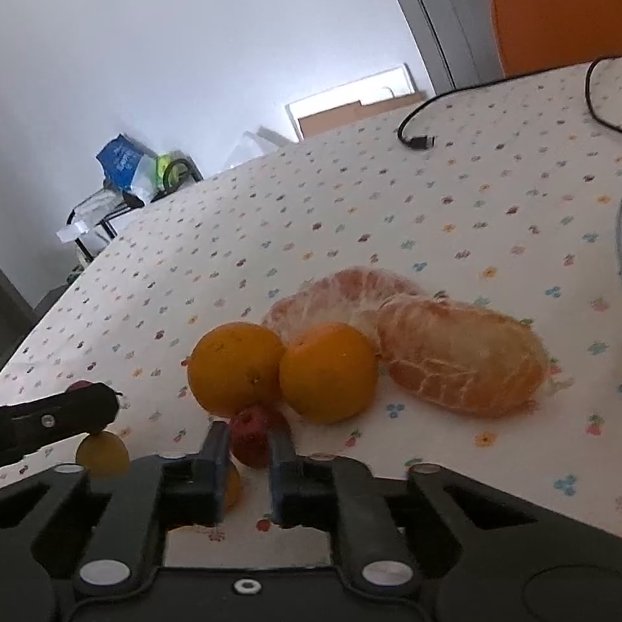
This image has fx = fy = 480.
**If the yellowish fruit at (102,453) slid into the small red fruit at (250,444), which way would the small red fruit at (250,444) get knocked from the camera's view, left or right?
(A) right
(B) left**
A

**Which side of the image is free of the yellowish fruit at (102,453), right or left?
(A) right
(B) left**
A

